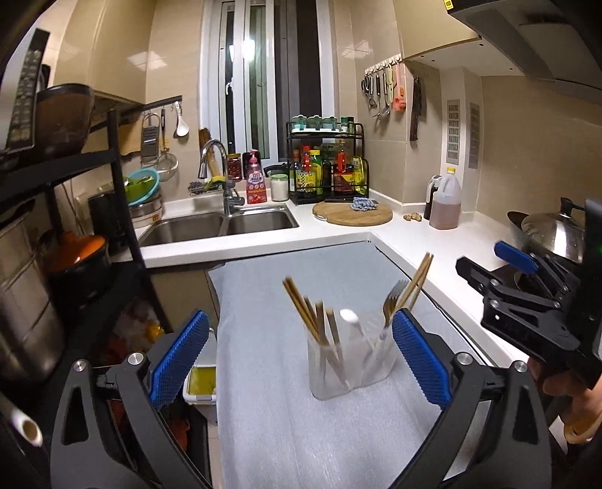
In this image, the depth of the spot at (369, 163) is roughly 113.6 centimeters.
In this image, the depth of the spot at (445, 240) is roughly 71.1 centimeters.
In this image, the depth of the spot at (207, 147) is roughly 82.7 centimeters.
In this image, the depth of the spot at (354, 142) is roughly 118.7 centimeters.
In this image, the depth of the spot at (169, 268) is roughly 69.8 centimeters.
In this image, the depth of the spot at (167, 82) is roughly 85.0 centimeters.
